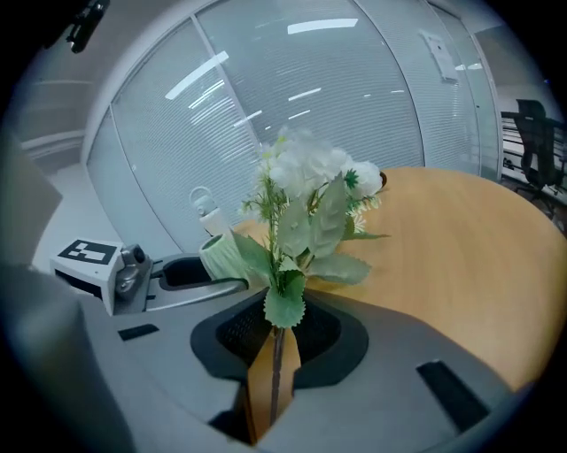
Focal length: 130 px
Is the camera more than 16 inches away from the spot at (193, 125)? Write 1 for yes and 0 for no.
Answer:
1
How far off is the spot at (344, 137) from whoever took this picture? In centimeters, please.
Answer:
64.4 centimeters
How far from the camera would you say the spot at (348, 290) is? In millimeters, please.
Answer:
151 millimeters
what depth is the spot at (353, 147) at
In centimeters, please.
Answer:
66.6 centimeters
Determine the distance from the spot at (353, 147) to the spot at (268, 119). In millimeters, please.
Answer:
505 millimeters
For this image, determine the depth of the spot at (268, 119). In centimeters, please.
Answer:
62.1 centimeters
